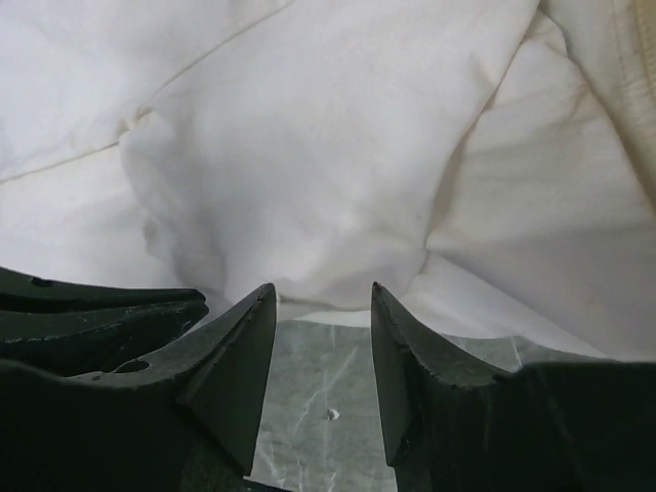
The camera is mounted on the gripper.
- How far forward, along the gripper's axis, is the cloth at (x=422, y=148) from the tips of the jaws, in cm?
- roughly 5.8 cm
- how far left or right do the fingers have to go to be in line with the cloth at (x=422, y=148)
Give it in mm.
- right: 41 mm
